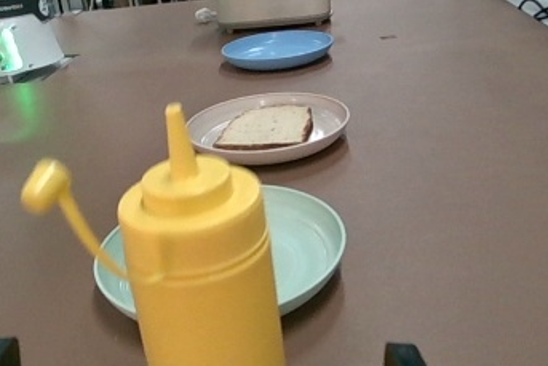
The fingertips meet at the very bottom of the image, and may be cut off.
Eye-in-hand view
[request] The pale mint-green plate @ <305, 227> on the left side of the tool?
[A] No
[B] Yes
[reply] [A]
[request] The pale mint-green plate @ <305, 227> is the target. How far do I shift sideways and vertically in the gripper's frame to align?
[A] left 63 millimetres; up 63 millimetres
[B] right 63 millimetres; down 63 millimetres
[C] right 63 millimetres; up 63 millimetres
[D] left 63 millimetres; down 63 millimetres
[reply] [B]
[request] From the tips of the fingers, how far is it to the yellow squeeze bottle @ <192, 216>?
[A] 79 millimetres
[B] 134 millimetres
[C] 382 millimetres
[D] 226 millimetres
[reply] [A]
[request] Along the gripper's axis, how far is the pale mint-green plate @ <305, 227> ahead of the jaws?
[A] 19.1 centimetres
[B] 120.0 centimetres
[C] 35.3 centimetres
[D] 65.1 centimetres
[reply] [C]
